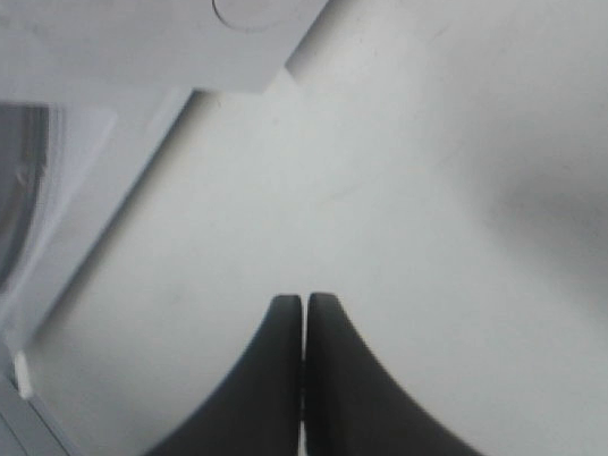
Query: Is it the case that the point at (452,178) is closer to the camera than the point at (132,213)?
Result: Yes
Query: Along the viewing direction, how far away is the point at (40,314)? In cm, please. No need to be exact.
Result: 36
Query: Find the distance between the point at (40,314) and the point at (231,201). In cm, please. No need to be exact.
Result: 18
Query: Along the viewing direction, how far away is the point at (568,50)? In cm, please. No need to be exact.
Result: 16
Query: So how much further back is the point at (231,201) than the point at (533,349), then? In cm, please. No need to be exact.
Result: 9
Query: Let me know the depth of the point at (532,81). In cm, please. No need to be exact.
Result: 16
Query: Estimate the distance that separates the point at (452,178) and the point at (568,50). In cm, please. No need to be exact.
Result: 5
